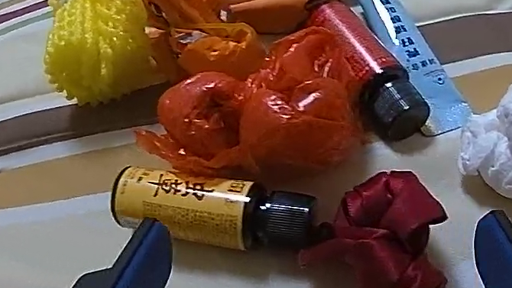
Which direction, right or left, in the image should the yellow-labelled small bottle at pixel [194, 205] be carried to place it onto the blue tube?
Right.
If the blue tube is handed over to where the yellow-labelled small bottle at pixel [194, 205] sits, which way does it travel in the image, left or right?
Left.
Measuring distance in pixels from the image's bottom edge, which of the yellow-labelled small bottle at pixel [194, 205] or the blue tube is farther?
The blue tube.
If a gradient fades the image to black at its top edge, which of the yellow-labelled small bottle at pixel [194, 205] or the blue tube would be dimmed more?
The blue tube.
